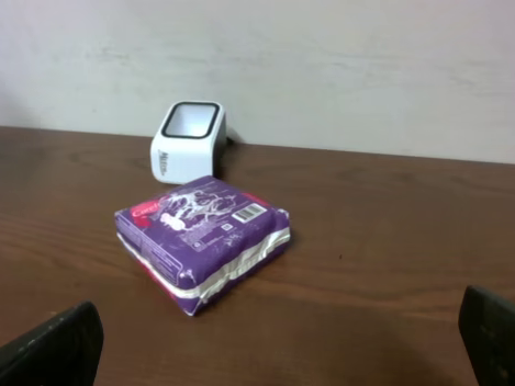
(1) How far are the gripper fingertips from the white barcode scanner at (188,146)?
Solution: about 402 mm
(2) How far apart sideways are the gripper tips and the purple pack at (204,231), and in what direction?
Solution: left 59 mm
(3) By how much should the gripper move forward to bring its tips level with the purple pack at (204,231)?
Solution: about 197 mm
